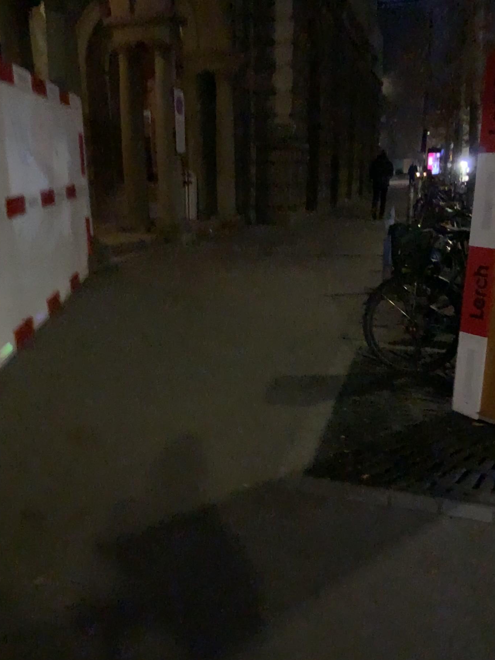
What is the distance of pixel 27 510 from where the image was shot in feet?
8.06

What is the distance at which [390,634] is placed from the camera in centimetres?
180

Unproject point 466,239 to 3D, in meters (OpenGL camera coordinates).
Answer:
(1.24, 0.51, -3.24)

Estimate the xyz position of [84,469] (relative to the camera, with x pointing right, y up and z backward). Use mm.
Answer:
(-785, -673, -2779)

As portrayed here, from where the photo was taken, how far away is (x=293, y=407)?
11.6 ft

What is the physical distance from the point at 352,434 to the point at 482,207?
4.66 ft

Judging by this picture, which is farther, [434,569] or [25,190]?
[25,190]

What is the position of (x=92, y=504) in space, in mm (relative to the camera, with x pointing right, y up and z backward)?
(-669, -756, -2498)

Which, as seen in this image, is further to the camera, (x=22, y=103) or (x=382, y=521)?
(x=22, y=103)

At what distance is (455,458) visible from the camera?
2.93m

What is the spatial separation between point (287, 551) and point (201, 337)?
274 cm

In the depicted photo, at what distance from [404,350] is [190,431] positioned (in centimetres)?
166

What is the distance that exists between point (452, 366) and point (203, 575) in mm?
2110

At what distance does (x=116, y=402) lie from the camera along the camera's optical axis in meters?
3.52

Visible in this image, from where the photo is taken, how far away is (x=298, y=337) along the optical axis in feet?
15.8

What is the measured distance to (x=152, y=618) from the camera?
1.88 meters

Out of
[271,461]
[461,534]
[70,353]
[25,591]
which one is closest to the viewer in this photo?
[25,591]

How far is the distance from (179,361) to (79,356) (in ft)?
2.51

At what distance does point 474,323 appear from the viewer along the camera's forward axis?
322 centimetres

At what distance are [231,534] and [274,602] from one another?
404mm

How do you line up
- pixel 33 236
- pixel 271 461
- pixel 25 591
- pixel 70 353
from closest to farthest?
pixel 25 591
pixel 271 461
pixel 70 353
pixel 33 236

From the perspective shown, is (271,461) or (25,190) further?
(25,190)

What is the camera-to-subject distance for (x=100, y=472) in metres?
2.76
